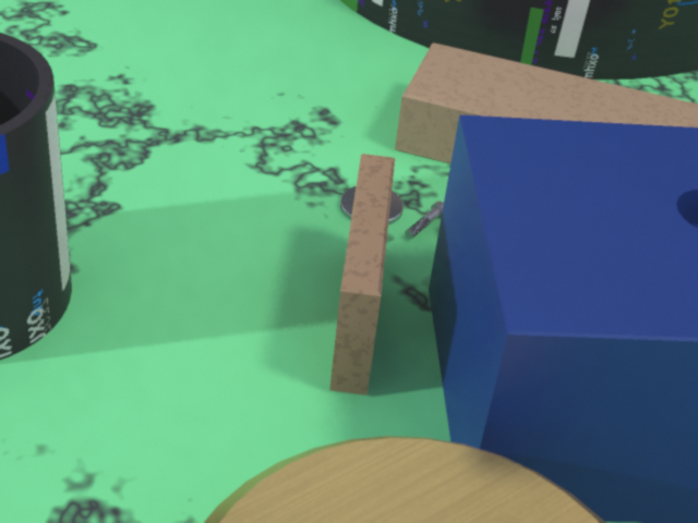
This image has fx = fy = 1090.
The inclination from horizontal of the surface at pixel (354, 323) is 90°.
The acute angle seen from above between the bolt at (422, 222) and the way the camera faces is 32°.
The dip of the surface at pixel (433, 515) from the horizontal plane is 0°.
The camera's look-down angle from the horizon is 39°.
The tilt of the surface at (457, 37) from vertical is 2°.
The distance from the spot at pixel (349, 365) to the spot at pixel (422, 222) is 7 cm.
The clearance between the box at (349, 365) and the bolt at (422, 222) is 1 cm.
